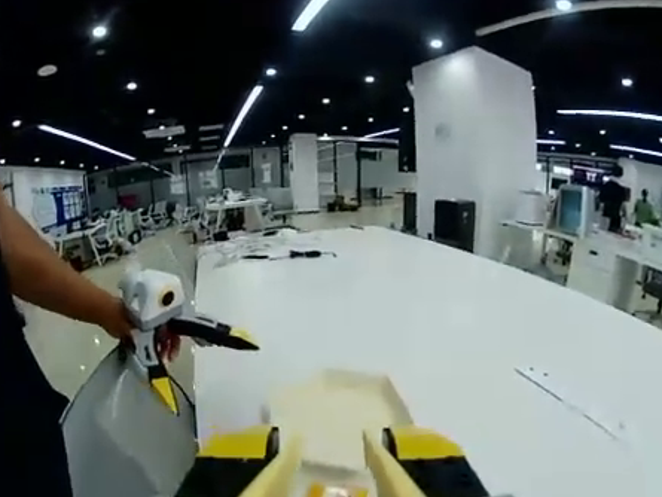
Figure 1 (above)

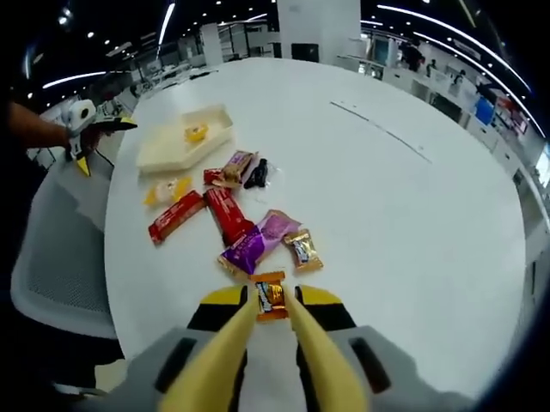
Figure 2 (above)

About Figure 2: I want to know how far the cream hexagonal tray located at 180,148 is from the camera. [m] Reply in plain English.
I'd estimate 0.3 m.
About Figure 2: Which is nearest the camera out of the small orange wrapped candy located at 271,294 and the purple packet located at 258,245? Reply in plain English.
The small orange wrapped candy is nearer.
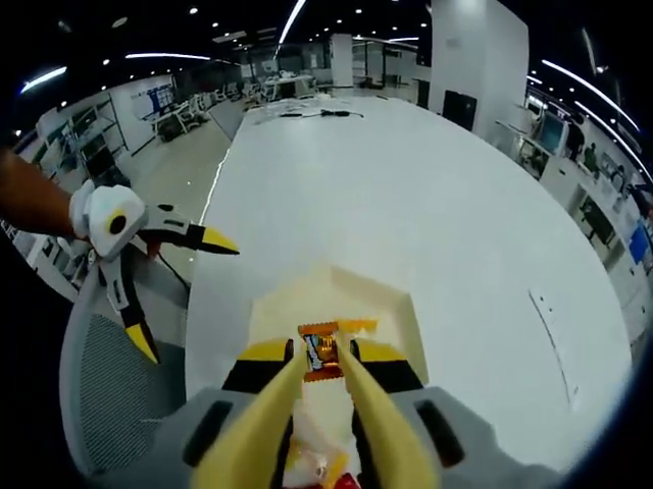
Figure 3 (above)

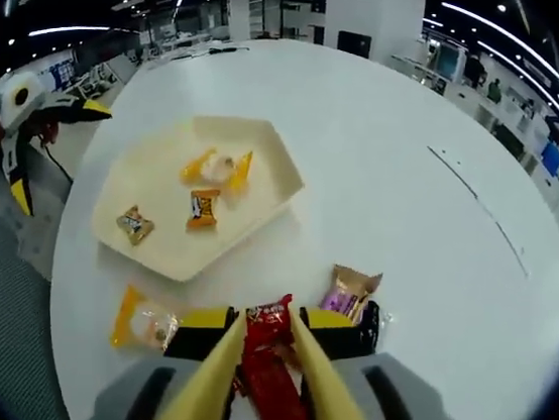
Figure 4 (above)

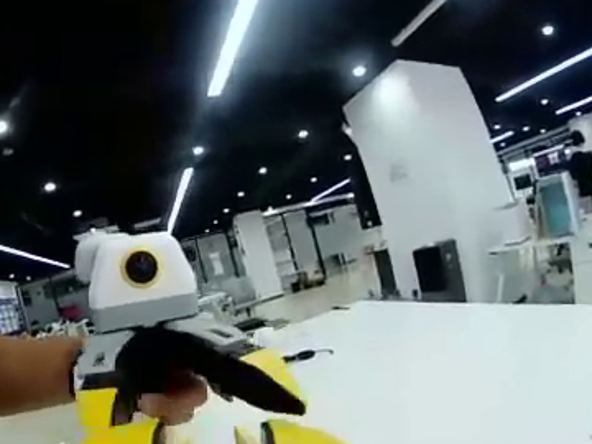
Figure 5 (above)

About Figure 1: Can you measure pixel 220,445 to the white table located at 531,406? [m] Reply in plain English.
About 0.5 m, straight-line.
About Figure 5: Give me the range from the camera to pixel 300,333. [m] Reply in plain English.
Maybe 1.6 m.
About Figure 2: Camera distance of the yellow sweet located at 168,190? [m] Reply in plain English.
Depth: 0.2 m.
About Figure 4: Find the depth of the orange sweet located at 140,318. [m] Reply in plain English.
Its depth is about 0.1 m.
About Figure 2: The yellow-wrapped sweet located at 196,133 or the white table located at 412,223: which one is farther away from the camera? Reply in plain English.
Looks like the yellow-wrapped sweet.
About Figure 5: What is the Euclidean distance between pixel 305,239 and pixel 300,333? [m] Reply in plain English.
My estimate is 4.2 m.
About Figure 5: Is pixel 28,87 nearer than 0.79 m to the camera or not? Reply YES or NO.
NO
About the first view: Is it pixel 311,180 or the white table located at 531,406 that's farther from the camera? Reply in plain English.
Looks like pixel 311,180.
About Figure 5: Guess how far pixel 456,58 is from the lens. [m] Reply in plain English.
The depth is 3.3 m.
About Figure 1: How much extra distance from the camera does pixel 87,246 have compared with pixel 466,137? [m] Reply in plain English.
That's about 1.7 m.
